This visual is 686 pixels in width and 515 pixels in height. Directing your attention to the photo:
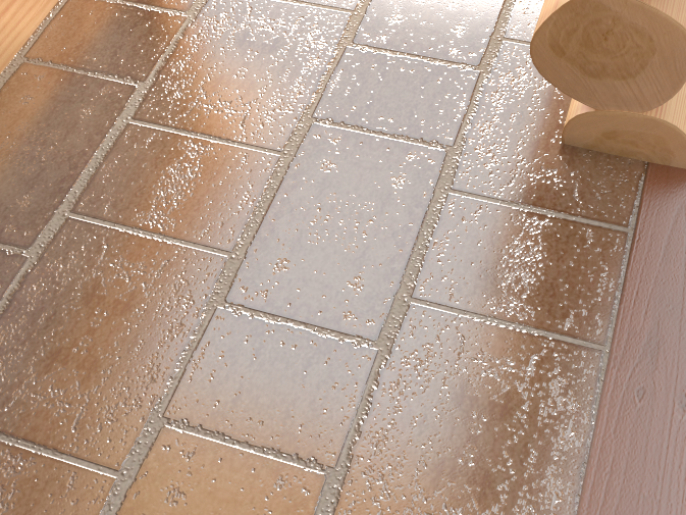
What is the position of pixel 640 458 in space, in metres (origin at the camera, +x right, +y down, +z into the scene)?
(0.55, 0.37, 1.66)

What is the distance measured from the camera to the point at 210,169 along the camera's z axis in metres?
2.14

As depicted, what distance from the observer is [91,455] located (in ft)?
5.79

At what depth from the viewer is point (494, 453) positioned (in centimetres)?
169

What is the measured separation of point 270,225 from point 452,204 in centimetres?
41

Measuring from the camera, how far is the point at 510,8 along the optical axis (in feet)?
7.76

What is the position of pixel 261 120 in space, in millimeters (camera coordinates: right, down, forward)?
(-199, -335, 2214)

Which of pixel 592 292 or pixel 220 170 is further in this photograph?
pixel 220 170

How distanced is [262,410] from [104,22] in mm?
1262

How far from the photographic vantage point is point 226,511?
168 centimetres

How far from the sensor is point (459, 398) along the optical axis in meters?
1.76

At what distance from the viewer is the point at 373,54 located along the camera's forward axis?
231cm

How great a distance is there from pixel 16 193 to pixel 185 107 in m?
0.45

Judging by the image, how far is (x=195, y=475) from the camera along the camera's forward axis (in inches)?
67.8

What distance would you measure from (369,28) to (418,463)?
1.20m

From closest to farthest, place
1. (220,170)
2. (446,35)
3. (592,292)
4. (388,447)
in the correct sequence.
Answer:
(388,447)
(592,292)
(220,170)
(446,35)

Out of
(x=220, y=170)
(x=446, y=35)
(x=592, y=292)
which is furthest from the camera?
(x=446, y=35)

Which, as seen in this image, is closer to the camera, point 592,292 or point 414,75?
point 592,292

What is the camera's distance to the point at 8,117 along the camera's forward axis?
230 cm

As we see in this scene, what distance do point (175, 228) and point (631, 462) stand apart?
1082 millimetres

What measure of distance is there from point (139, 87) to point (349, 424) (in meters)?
1.08

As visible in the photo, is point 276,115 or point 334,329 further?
point 276,115

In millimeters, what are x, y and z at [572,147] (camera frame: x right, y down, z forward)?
(536, -257, 2081)
